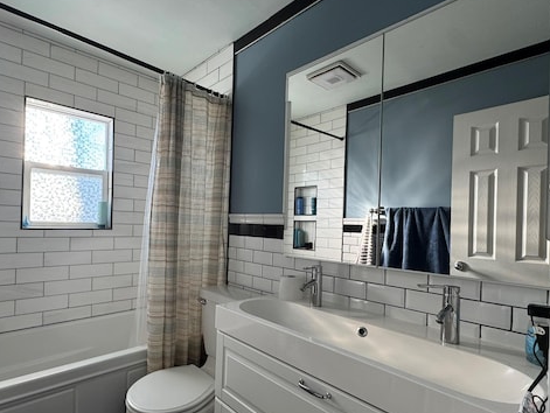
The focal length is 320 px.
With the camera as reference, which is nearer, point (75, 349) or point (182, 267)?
point (182, 267)

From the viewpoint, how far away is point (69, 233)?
7.52 ft

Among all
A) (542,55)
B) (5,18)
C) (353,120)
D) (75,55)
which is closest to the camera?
(542,55)

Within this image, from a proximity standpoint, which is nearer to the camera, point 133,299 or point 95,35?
point 95,35

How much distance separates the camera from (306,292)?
1.71 metres

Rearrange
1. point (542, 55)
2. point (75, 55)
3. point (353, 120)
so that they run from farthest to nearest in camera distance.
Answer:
point (75, 55), point (353, 120), point (542, 55)

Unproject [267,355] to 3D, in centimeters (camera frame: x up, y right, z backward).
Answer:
(-61, -3, -126)

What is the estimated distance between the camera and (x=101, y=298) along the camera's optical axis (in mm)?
2451

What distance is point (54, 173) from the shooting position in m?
2.27

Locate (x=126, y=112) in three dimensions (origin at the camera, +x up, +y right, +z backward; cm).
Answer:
(79, -128, -262)

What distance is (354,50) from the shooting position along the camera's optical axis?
64.9 inches

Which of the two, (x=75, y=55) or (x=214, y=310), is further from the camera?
(x=75, y=55)

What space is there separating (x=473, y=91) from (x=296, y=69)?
93cm

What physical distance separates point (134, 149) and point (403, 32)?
2134 millimetres

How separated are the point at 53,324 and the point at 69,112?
64.5 inches

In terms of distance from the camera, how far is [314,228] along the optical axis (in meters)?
1.75

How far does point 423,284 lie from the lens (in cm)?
138

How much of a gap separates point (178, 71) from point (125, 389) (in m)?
2.39

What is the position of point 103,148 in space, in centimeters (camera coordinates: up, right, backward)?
(48, -144, -253)

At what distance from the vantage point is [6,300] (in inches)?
78.1

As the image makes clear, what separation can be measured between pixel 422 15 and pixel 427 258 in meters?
1.01

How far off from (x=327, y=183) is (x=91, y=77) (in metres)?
2.08

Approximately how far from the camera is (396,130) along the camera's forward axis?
4.88ft
